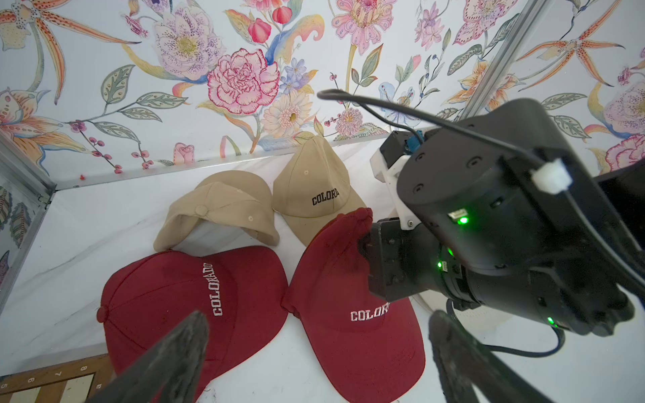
The lettered tan cap at pixel (229, 199) is positioned to the gripper's left.
The COLORADO red cap at pixel (363, 333) is positioned to the gripper's right.
For pointing at the COLORADO red cap at pixel (363, 333), the required shift in the wrist image is down.
Looking down the gripper's axis, the fingertips are behind the lettered tan cap at pixel (229, 199) by 0.254 m.
Moving straight along its axis, the tool tip reaches the level of the COLORADO red cap at pixel (363, 333) after 0.124 m.
